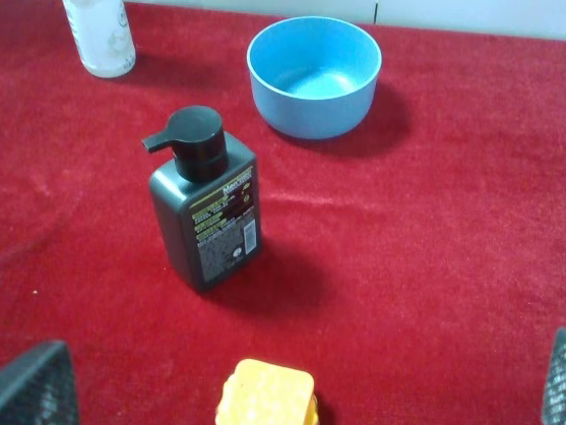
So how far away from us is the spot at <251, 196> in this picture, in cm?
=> 40.1 centimetres.
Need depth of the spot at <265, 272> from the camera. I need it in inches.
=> 17.5 inches.
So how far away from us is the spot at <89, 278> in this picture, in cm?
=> 44.5 centimetres.
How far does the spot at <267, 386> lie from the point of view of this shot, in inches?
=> 14.1 inches.
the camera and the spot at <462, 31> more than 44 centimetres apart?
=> Yes.
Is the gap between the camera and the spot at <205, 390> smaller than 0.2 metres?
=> No.
